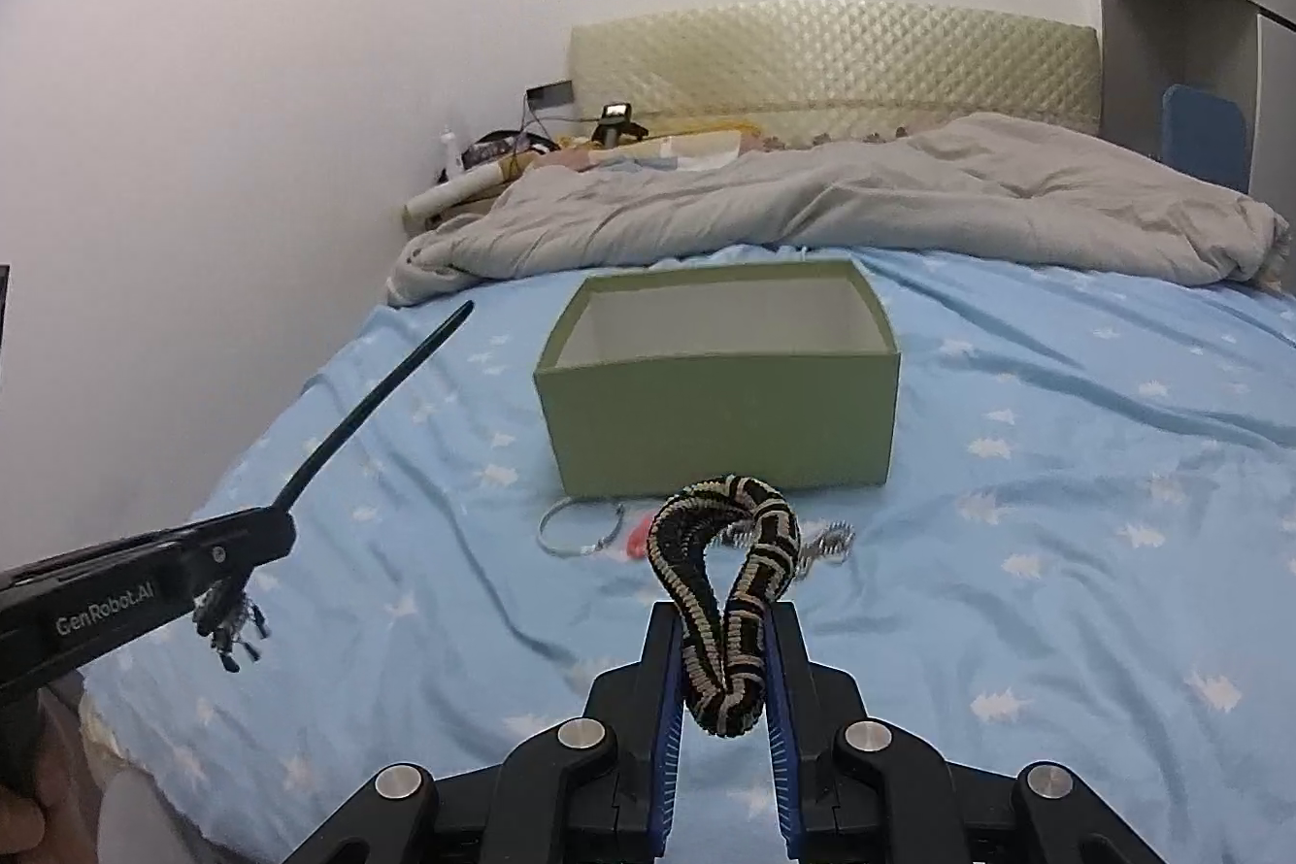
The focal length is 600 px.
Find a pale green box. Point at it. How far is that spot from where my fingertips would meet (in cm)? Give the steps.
Where the fingertips would meet: pixel (719, 630), depth: about 12.9 cm
Pale green box: pixel (696, 373), depth: about 36.9 cm
Forward = object depth - fingertip depth = 36.9 - 12.9 = 24.0 cm
Right of the fingertips: about -1.2 cm
Down from the fingertips: about -9.4 cm
Total distance = sqrt(forward^2 + right^2 + down^2) = sqrt(24.0^2 + (-1.2)^2 + (-9.4)^2) = 25.8 cm
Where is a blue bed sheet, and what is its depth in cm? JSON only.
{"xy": [1170, 544], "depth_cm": 32.7}
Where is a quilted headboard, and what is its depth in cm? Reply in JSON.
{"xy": [804, 70], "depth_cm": 151.9}
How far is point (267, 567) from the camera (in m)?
0.392
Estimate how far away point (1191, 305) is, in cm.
62.2
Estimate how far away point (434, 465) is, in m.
0.489
